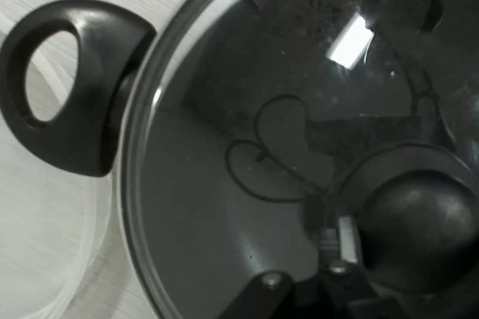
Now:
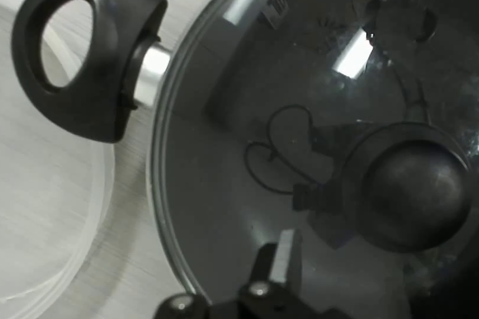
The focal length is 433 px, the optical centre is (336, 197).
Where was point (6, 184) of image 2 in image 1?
[5, 209]
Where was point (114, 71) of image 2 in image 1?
[99, 105]
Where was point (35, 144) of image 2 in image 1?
[34, 169]
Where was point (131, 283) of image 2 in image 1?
[129, 311]
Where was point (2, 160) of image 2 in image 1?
[1, 185]
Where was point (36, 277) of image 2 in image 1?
[34, 304]
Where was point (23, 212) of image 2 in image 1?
[21, 238]
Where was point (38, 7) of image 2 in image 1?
[22, 41]
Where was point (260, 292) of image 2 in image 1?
on the gripper
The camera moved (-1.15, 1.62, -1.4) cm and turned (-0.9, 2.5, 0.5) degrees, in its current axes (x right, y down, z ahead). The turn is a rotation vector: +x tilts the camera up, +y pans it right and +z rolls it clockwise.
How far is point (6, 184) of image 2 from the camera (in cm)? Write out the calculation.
Match in image 1: (5, 209)
Lens distortion: small
Corrected for the turn = (5, 209) rotated by (0.9, -2.5, -0.5) degrees = (-26, 206)
Parallax in x = -26 - 6 = -32 px
Pixels from centre = -26 - 336 = -362 px
Depth = (focal length * move right - pixels from centre * move ahead) / parallax = (433 * (-1.15) - (-362) * (-1.4)) / (-32) = (-497.95 - 506.8) / (-32) = -1004.75 / (-32) = 31.4 cm
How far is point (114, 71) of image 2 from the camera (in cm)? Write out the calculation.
Match in image 1: (99, 105)
Lens distortion: small
Corrected for the turn = (99, 105) rotated by (0.9, -2.5, -0.5) degrees = (72, 98)
Parallax in x = 72 - 114 = -42 px
Pixels from centre = 72 - 336 = -264 px
Depth = (focal length * move right - pixels from centre * move ahead) / parallax = (433 * (-1.15) - (-264) * (-1.4)) / (-42) = (-497.95 - 369.6) / (-42) = -867.55 / (-42) = 20.7 cm
